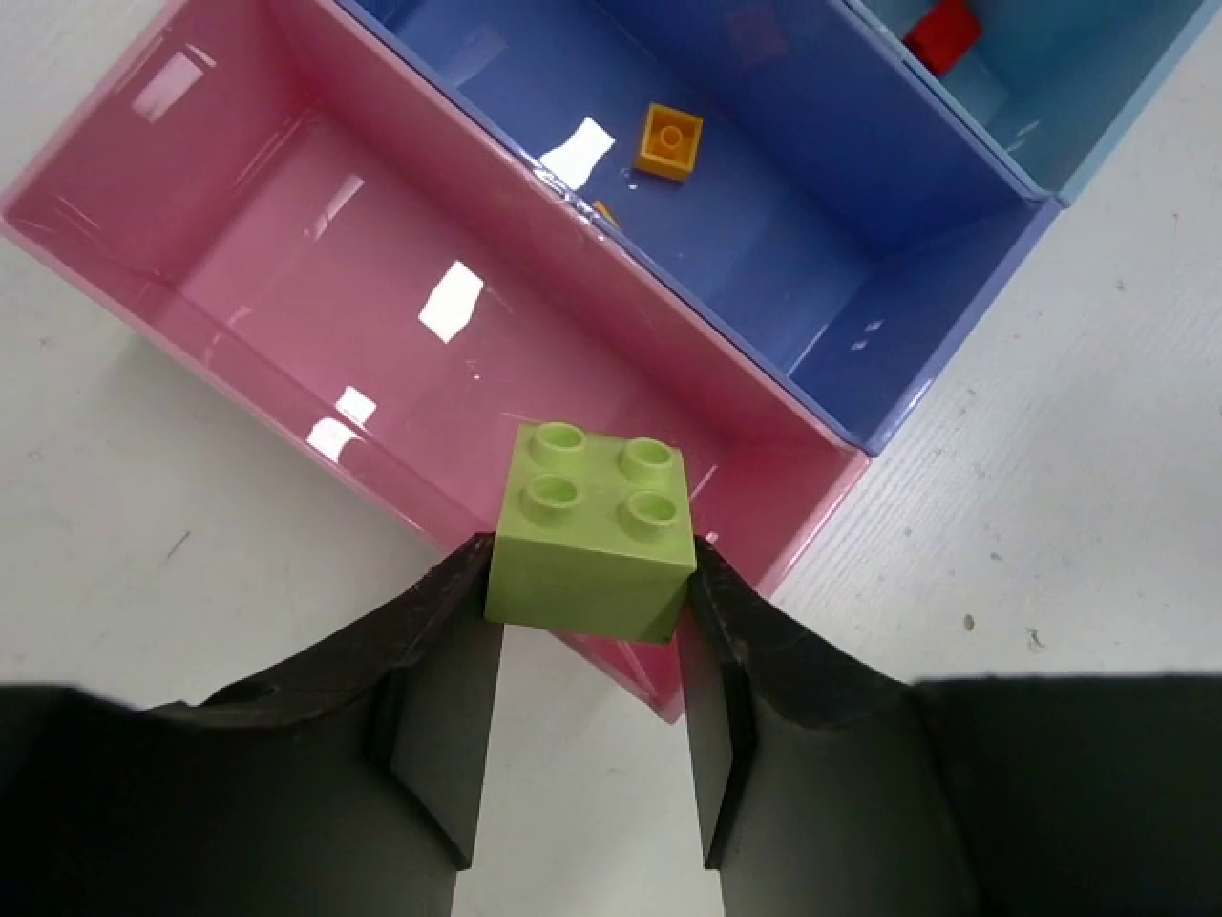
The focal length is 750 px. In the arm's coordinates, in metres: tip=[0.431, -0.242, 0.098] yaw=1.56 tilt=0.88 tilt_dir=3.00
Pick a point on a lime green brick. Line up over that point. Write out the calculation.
Lime green brick: at (589, 514)
Where the gripper would land: (587, 550)
Gap right in the image ~ -0.002 m
Gap up in the image ~ 0.009 m
Image right, in the arm's axes = (cos(yaw), sin(yaw)) = (cos(1.56), sin(1.56)) = (0.011, 1.000)
Image up, in the arm's axes = (-sin(yaw), cos(yaw)) = (-1.000, 0.011)
Move = gap right * image right + gap up * image up = -0.002 * (0.011, 1.000) + 0.009 * (-1.000, 0.011) = (-0.009, -0.002) m
New position = tip + move = (0.431, -0.242) + (-0.009, -0.002) = (0.422, -0.244) m
Length of the move = sqrt((-0.009)**2 + (-0.002)**2) = 0.009 m
Lined up already (within 0.02 m)? 0.009 < 0.02, so yes
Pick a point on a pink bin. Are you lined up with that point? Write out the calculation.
Pink bin: at (249, 228)
Where the gripper would land: (587, 550)
Gap right in the image ~ -0.085 m
Gap up in the image ~ 0.082 m
Image right, in the arm's axes = (cos(yaw), sin(yaw)) = (cos(1.56), sin(1.56)) = (0.011, 1.000)
Image up, in the arm's axes = (-sin(yaw), cos(yaw)) = (-1.000, 0.011)
Move = gap right * image right + gap up * image up = -0.085 * (0.011, 1.000) + 0.082 * (-1.000, 0.011) = (-0.083, -0.084) m
New position = tip + move = (0.431, -0.242) + (-0.083, -0.084) = (0.348, -0.326) m
Length of the move = sqrt((-0.083)**2 + (-0.084)**2) = 0.118 m
Lined up (within 0.02 m)? 0.118 >= 0.02, so no
